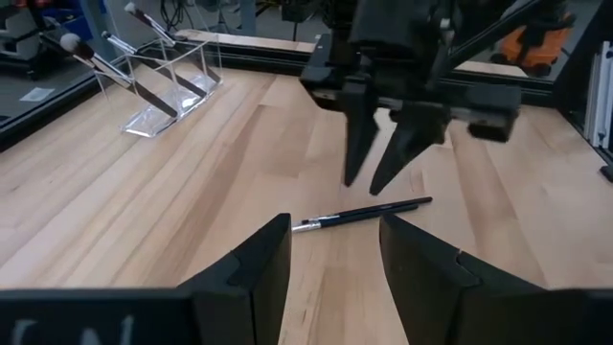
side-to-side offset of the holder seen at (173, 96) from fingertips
That's 20.5 cm to the left.
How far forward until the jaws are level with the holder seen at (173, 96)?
35.7 cm more.
